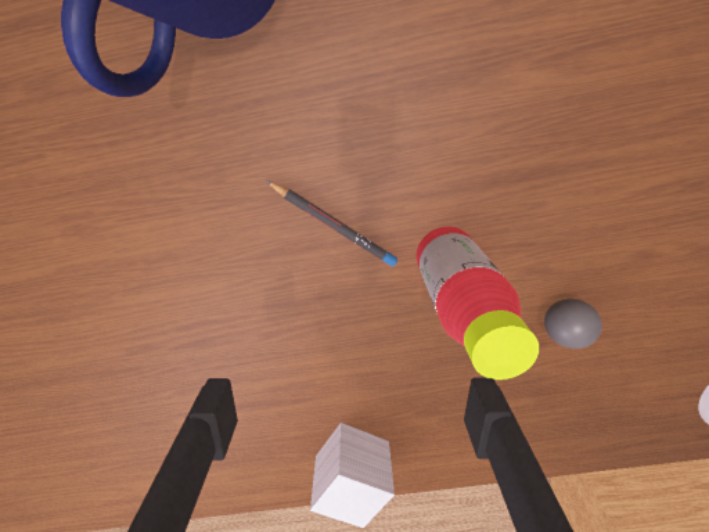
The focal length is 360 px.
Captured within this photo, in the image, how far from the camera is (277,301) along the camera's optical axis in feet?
0.930

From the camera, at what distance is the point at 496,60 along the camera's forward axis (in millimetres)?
214

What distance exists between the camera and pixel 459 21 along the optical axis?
20.5 cm

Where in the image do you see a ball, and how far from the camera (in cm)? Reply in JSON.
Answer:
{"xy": [572, 323], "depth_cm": 25.5}

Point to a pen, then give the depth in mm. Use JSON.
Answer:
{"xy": [334, 223], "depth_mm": 249}

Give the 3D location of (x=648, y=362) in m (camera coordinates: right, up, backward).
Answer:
(0.258, -0.084, -0.312)

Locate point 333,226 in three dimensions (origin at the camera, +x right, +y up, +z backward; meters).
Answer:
(-0.015, 0.028, -0.250)

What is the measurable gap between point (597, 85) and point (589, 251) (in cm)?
11.4

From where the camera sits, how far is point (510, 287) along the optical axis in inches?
7.28

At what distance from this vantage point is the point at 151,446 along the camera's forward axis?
0.353 meters

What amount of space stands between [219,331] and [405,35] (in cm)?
25.2

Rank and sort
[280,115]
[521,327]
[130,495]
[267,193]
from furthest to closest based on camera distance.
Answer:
1. [130,495]
2. [267,193]
3. [280,115]
4. [521,327]

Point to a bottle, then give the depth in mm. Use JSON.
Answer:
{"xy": [475, 304], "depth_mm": 175}

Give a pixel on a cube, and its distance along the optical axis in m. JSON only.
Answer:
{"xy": [352, 477], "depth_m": 0.297}

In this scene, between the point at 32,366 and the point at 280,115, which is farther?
the point at 32,366

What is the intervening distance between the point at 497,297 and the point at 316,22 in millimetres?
183

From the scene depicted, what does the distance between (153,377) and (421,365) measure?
0.238 metres

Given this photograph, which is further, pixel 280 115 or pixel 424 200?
pixel 424 200

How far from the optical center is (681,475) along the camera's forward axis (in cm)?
101.6

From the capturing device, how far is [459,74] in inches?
8.53

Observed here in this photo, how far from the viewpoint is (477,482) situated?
0.379m
